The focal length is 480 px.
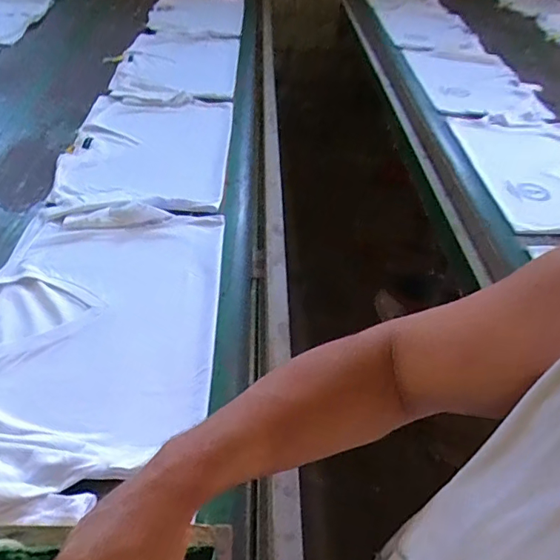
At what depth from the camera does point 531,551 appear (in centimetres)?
25.6

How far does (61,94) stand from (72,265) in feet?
2.457

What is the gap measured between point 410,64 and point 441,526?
5.166 feet

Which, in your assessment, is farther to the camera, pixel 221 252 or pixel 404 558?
pixel 221 252

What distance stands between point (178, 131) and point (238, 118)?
16.6cm

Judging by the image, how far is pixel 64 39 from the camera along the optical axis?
5.225ft

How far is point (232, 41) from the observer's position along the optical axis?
5.387ft

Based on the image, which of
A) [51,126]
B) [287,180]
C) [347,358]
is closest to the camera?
[347,358]

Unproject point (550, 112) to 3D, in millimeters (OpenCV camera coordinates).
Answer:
(792, -492, 1409)

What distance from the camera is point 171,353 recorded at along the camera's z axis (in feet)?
2.304

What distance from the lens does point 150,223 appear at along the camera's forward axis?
89.2cm

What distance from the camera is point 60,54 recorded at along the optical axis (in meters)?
1.506

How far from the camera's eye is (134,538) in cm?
36.1

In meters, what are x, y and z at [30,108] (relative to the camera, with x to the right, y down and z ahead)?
(-0.646, -0.443, 1.241)

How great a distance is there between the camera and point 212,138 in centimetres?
118.6

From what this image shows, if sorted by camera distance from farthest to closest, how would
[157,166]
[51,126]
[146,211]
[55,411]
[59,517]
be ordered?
[51,126] → [157,166] → [146,211] → [55,411] → [59,517]

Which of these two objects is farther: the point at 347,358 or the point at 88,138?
the point at 88,138

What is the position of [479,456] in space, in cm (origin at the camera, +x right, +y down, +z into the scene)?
(13.4, 11.8, 32.2)

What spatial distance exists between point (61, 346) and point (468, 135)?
109.0 cm

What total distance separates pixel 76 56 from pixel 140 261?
1042 mm

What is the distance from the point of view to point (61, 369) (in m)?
0.665

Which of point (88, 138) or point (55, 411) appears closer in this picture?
point (55, 411)

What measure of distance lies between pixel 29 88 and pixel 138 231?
0.762 meters
